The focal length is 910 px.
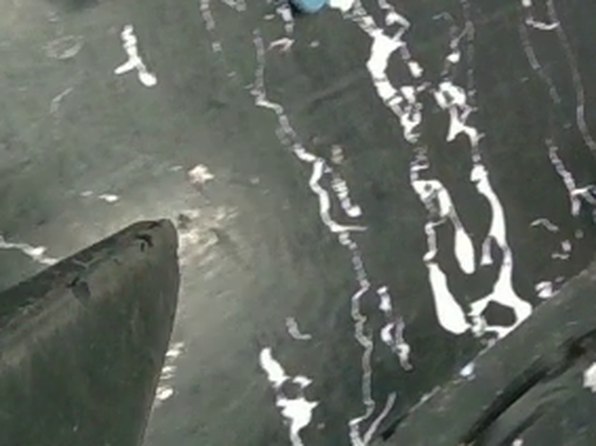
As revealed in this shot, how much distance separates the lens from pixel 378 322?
0.28m

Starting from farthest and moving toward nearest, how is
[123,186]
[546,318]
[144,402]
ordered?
[546,318]
[123,186]
[144,402]

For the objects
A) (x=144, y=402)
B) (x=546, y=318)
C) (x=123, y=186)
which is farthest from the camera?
(x=546, y=318)

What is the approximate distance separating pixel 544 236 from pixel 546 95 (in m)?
0.05

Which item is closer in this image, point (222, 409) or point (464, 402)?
point (222, 409)

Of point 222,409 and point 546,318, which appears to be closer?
point 222,409

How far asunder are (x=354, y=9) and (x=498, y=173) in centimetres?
8.0

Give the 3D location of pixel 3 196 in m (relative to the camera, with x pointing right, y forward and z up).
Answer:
(-0.067, 0.226, 0.007)

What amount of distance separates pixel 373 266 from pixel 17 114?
0.11m

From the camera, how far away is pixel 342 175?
0.28 m

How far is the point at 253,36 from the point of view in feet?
0.86

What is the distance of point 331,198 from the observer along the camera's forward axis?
276mm

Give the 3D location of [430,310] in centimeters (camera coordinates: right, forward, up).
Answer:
(4.4, 29.7, -2.8)

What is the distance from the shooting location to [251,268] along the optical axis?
0.857 ft

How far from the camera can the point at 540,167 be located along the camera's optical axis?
327 millimetres

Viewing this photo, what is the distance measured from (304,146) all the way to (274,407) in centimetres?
7.4

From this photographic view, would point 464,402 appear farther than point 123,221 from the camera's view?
Yes

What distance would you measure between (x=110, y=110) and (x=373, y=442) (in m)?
0.13

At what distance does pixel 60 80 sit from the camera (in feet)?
0.76

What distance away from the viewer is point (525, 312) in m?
0.32

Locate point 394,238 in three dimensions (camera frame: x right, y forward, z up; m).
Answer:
(0.031, 0.289, -0.005)

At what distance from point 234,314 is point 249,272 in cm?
1.2

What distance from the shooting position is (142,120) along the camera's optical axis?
0.24m
